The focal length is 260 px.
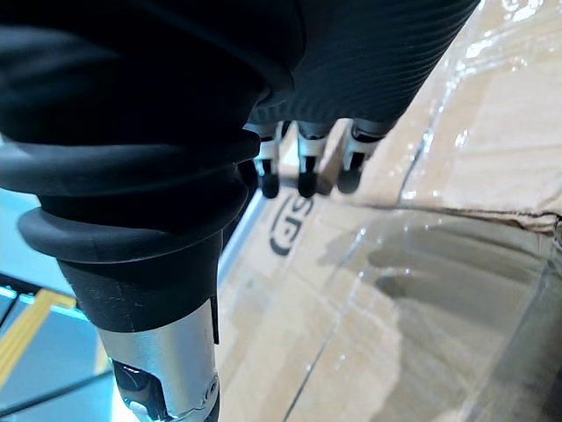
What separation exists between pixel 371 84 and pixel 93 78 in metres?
0.07

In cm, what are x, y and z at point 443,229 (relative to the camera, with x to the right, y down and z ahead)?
(10.1, 0.4, 15.9)

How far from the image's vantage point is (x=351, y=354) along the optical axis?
6.62 inches

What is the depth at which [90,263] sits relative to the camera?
5.1cm

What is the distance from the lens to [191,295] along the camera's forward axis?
0.06 meters

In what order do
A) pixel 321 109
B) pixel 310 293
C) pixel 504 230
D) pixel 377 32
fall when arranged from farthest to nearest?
1. pixel 310 293
2. pixel 504 230
3. pixel 321 109
4. pixel 377 32

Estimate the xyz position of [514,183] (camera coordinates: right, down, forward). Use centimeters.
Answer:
(12.8, -2.1, 14.1)

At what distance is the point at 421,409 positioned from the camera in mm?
125

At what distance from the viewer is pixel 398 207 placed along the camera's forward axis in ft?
0.63

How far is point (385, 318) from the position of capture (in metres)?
0.16

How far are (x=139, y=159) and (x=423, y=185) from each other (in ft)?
0.62

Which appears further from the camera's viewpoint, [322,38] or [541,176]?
[541,176]

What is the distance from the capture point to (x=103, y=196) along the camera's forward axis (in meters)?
0.05

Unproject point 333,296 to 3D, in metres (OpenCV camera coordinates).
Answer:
(0.045, 0.057, 0.205)

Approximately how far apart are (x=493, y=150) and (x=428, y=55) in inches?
4.88

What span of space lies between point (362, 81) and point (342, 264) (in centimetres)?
15.4

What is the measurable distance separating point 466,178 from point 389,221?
5.3 centimetres

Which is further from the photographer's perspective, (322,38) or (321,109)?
(321,109)

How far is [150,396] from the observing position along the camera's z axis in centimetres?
7.3

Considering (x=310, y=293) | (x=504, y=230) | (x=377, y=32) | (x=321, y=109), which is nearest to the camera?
(x=377, y=32)

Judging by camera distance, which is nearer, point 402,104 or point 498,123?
point 402,104

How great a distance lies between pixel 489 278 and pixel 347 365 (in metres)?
0.09

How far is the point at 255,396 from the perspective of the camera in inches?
8.93
